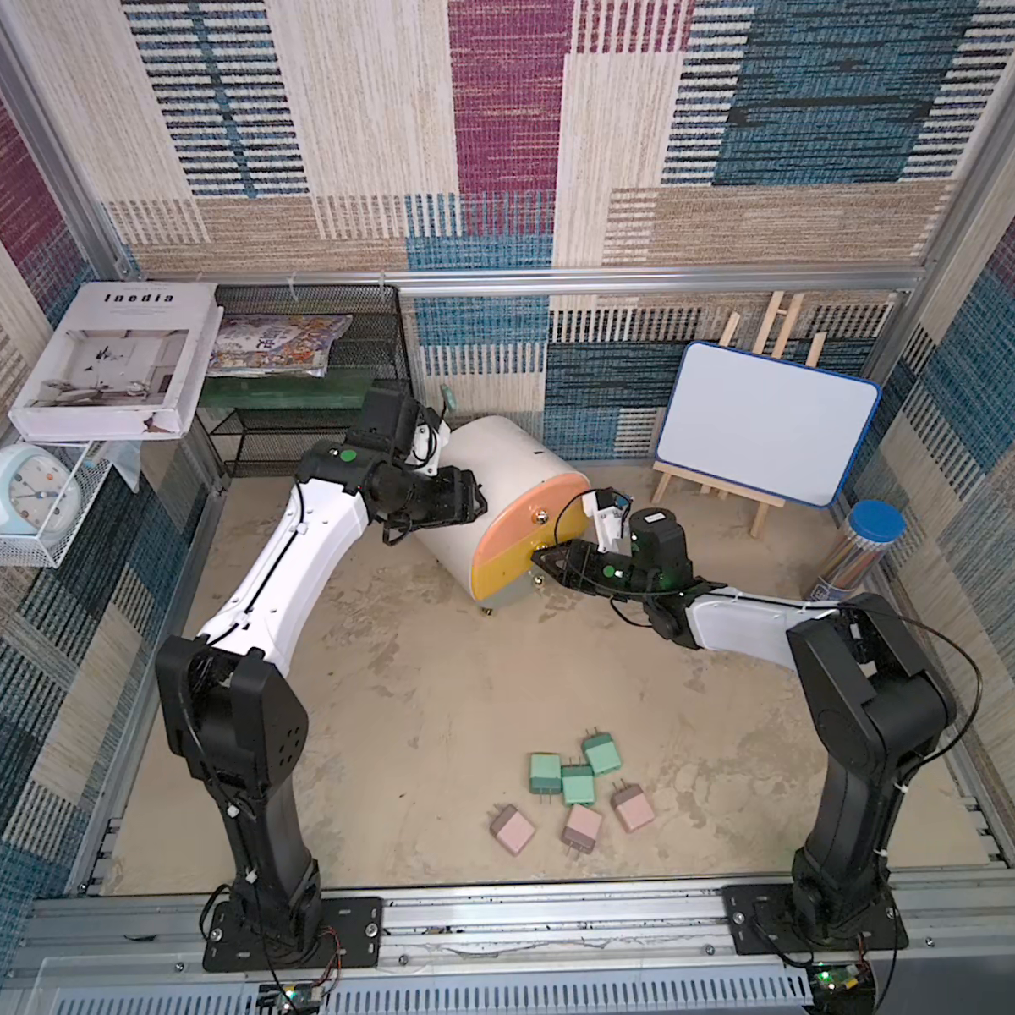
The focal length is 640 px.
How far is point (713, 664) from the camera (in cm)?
97.0
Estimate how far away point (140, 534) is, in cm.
101.6
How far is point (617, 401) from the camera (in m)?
1.169
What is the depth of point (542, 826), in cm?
82.3
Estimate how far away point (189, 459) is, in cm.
118.2
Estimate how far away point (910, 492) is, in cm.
104.1
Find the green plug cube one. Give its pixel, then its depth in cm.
(603, 756), 86.5 cm
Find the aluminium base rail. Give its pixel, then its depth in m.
(640, 953), 0.739 m
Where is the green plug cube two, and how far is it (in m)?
(545, 776), 0.843 m
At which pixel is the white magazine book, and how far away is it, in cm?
(123, 360), 76.2 cm
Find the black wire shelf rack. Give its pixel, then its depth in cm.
(250, 425), 117.0 cm
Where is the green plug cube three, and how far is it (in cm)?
(578, 779), 84.6 cm
